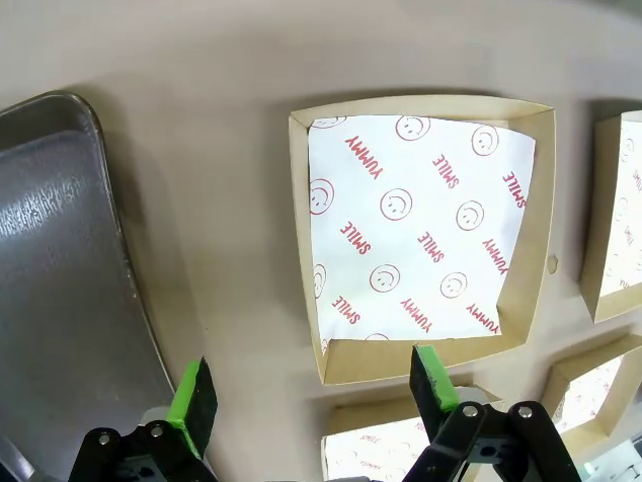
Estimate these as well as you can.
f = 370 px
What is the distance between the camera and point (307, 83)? Roughly 6.6 inches
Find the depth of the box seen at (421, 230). Roughly 7.8 inches
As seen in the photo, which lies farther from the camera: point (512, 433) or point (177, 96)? Point (177, 96)
